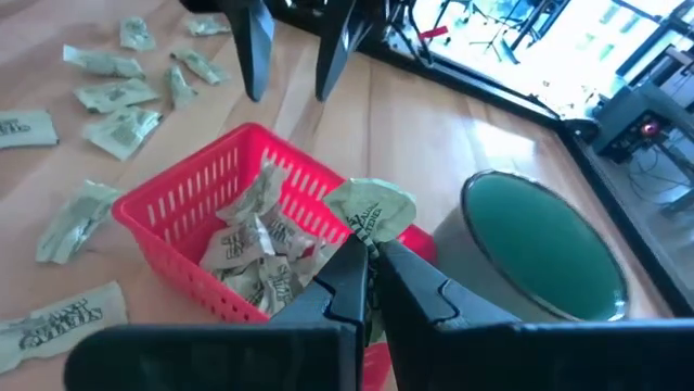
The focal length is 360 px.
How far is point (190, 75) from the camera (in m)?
0.35
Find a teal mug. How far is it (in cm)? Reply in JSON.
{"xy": [524, 251], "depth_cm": 25.7}
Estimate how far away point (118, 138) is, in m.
0.26
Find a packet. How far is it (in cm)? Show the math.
Position in the image: (85, 211)
Edge pixels: (40, 262), (107, 186)
Span in pixels = sqrt((107 - 40)^2 + (262 - 186)^2) = 101 px
Actual span: about 5.5 cm
Depth = focal length * actual span / span in pixels = 360 * 5.5 / 101 = 19.6 cm
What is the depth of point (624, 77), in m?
3.66
